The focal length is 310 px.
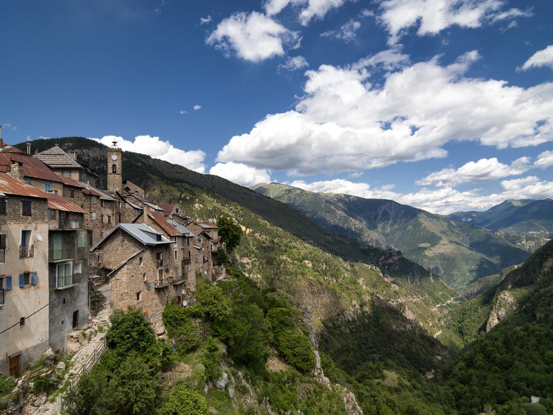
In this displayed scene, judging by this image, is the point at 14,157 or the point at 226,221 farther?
the point at 226,221

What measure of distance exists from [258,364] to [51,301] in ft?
92.7

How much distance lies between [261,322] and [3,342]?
93.8ft

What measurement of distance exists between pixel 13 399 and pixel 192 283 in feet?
78.7

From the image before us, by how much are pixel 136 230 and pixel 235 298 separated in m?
21.4

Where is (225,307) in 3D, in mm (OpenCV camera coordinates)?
(-6070, 11902, 37163)

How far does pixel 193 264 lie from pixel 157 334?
13.8 metres

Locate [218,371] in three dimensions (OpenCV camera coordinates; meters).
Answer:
(-5.70, 15.99, 30.47)

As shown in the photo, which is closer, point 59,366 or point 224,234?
point 59,366

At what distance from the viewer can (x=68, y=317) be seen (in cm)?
2442

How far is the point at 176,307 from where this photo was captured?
110ft

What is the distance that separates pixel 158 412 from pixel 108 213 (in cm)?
2889

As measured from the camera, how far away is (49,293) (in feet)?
73.1

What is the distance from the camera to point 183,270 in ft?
125

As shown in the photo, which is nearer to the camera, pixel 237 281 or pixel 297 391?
pixel 297 391

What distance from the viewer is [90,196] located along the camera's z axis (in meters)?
40.3

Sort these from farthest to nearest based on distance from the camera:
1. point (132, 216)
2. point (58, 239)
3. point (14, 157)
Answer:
1. point (132, 216)
2. point (14, 157)
3. point (58, 239)

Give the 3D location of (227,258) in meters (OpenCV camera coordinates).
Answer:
(-10.77, 11.18, 67.58)

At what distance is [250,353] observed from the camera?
129ft

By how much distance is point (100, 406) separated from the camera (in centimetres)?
1888

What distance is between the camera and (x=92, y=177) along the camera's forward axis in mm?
51827

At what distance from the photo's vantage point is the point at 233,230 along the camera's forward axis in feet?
241

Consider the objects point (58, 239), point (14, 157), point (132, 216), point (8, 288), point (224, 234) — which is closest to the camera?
point (8, 288)
